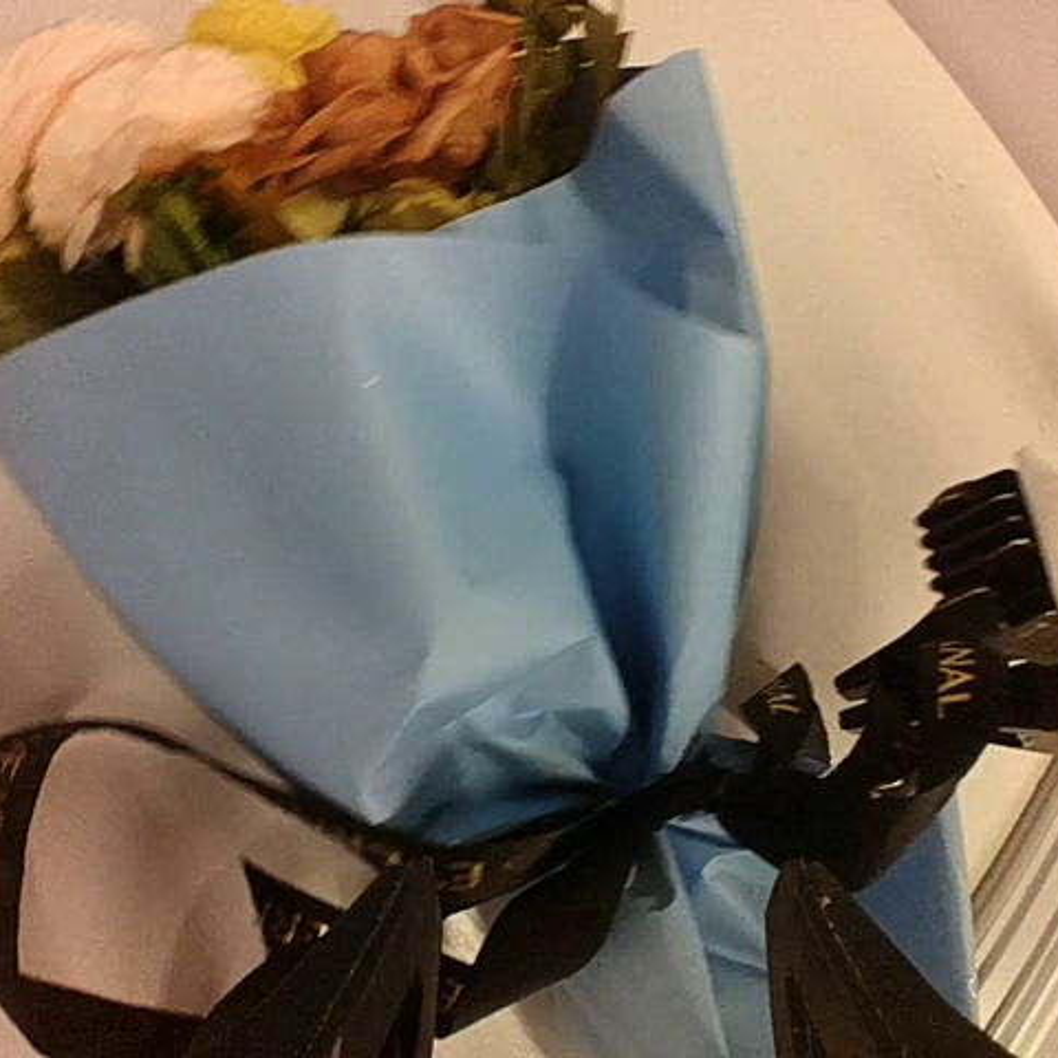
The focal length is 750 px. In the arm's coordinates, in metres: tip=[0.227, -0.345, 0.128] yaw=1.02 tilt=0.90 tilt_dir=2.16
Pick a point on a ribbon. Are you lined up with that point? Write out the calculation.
Ribbon: pixel (666, 812)
Going straight down, the gripper lands at: (483, 853)
Gap right in the image ≈ 0.048 m
Gap up in the image ≈ 0.008 m
Image right, in the arm's axes = (cos(yaw), sin(yaw)) = (cos(1.02), sin(1.02)) = (0.523, 0.852)
Image up, in the arm's axes = (-sin(yaw), cos(yaw)) = (-0.852, 0.523)
Move = gap right × image right + gap up × image up = 0.048 × (0.523, 0.852) + 0.008 × (-0.852, 0.523) = (0.018, 0.045) m
Goal = tip + move = (0.227, -0.345) + (0.018, 0.045) = (0.245, -0.300) m
Distance to move = √(0.018² + 0.045²) = 0.048 m
Lined up (within 0.02 m)? 0.048 ≥ 0.02, so no
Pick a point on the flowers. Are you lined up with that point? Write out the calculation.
Flowers: pixel (258, 111)
Going straight down, the gripper lands at: (483, 853)
Gap right in the image ≈ -0.076 m
Gap up in the image ≈ 0.158 m
Image right, in the arm's axes = (cos(yaw), sin(yaw)) = (cos(1.02), sin(1.02)) = (0.523, 0.852)
Image up, in the arm's axes = (-sin(yaw), cos(yaw)) = (-0.852, 0.523)
Move = gap right × image right + gap up × image up = -0.076 × (0.523, 0.852) + 0.158 × (-0.852, 0.523) = (-0.174, 0.018) m
Goal = tip + move = (0.227, -0.345) + (-0.174, 0.018) = (0.053, -0.327) m
Distance to move = √((-0.174)² + 0.018²) = 0.175 m
Lined up (within 0.02 m)? 0.175 ≥ 0.02, so no
